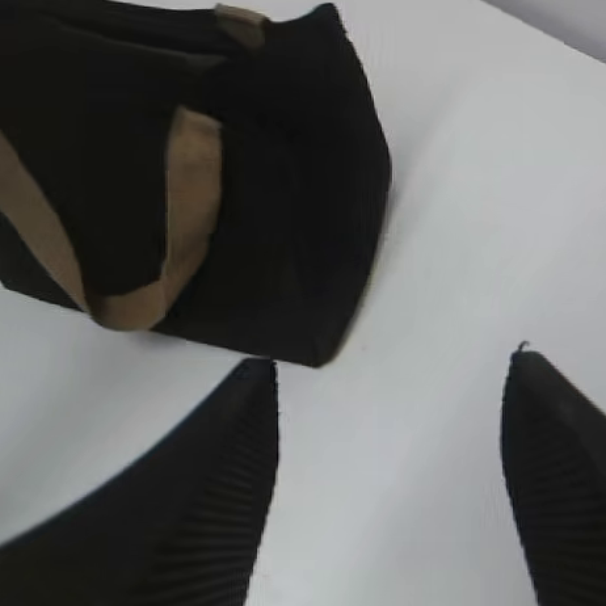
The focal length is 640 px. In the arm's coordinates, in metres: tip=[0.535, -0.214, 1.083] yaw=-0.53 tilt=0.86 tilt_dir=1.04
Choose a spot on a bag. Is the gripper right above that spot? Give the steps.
Bag: at (264, 180)
Spot straight below the gripper: (385, 520)
Error right in the image ≈ -0.057 m
Error up in the image ≈ 0.141 m
Image right, in the arm's axes = (cos(yaw), sin(yaw)) = (cos(-0.53), sin(-0.53)) = (0.863, -0.506)
Image up, in the arm's axes = (-sin(yaw), cos(yaw)) = (0.506, 0.863)
Move = error right × image right + error up × image up = -0.057 × (0.863, -0.506) + 0.141 × (0.506, 0.863) = (0.022, 0.151) m
Target = tip + move = (0.535, -0.214) + (0.022, 0.151) = (0.557, -0.063) m
Distance to move = √(0.022² + 0.151²) = 0.153 m
Lined up (within 0.02 m)? 0.153 ≥ 0.02, so no
